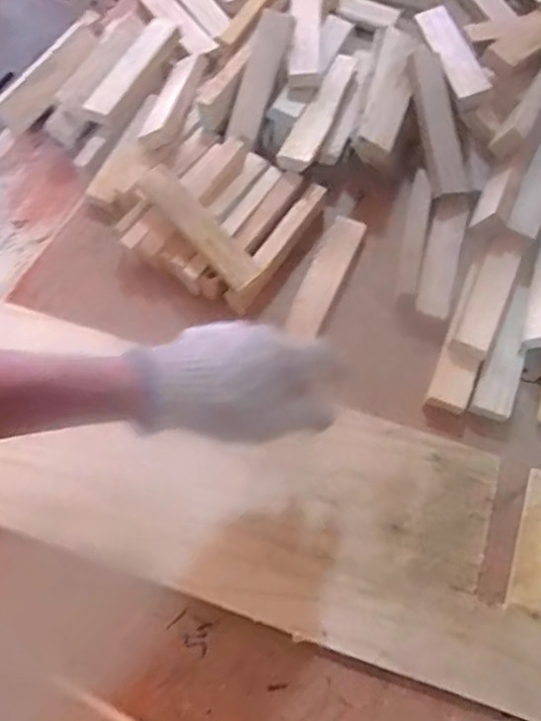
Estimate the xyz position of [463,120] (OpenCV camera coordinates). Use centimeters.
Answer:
(20.4, -25.3, 61.0)

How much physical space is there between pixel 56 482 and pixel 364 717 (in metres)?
0.327

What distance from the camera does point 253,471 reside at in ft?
1.697

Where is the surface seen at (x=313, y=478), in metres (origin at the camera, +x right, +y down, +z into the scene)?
(0.038, 0.105, 0.512)

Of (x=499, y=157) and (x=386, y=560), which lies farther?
(x=499, y=157)

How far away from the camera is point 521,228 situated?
56.6cm

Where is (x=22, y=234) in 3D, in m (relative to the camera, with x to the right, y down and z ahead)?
(-0.278, -0.141, 0.647)

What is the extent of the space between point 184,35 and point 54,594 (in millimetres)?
634

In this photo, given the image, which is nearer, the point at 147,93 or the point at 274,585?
the point at 274,585

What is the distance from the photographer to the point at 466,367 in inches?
21.60

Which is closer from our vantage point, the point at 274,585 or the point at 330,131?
the point at 274,585

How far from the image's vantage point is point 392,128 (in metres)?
0.599

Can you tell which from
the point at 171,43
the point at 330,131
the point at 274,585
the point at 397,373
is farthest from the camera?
the point at 171,43

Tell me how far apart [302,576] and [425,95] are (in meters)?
0.503

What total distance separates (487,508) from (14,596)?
419mm

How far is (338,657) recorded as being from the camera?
475mm

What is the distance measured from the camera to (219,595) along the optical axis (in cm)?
49.1

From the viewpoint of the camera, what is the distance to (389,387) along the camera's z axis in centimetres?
55.1

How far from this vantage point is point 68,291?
610 millimetres

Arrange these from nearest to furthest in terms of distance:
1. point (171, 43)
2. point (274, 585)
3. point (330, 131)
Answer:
point (274, 585) → point (330, 131) → point (171, 43)

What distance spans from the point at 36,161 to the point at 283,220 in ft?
1.047

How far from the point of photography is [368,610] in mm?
482

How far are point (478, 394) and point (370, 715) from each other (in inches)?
11.31
